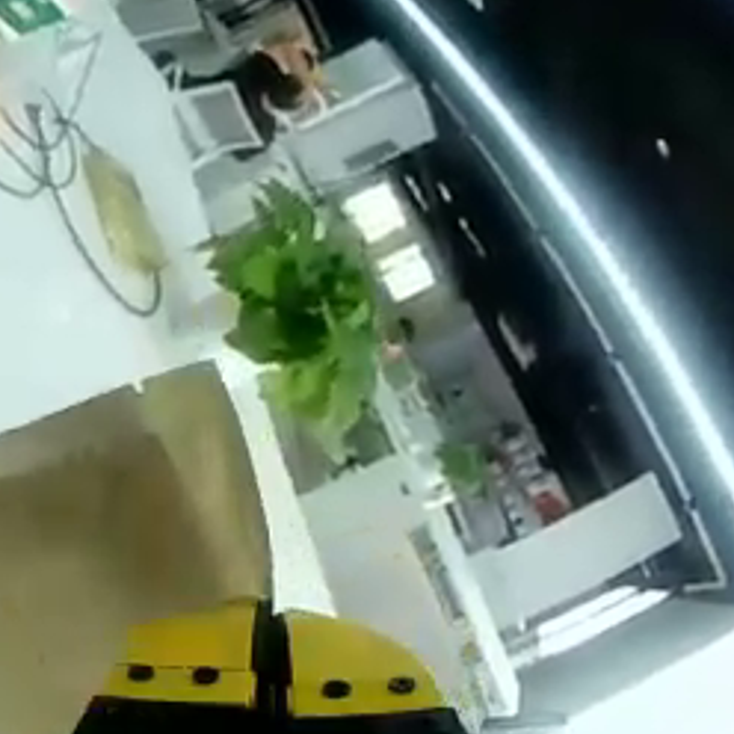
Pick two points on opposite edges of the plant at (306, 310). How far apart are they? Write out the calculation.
Physical size ≈ 28.7 cm
Edges: (224, 237), (374, 371)
Size in pixels = √((374 − 224)² + (371 − 237)²) = 201 px
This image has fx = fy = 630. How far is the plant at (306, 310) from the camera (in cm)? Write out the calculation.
Distance = focal length × physical size / size in pixels = 630 × 28.7 / 201 = 90.0 cm
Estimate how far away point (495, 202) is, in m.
5.81
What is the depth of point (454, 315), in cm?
626.8
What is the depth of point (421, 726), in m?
0.07
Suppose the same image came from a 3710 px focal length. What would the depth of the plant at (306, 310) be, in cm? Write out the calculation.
Distance = focal length × physical size / size in pixels = 3710 × 28.7 / 201 = 529.7 cm
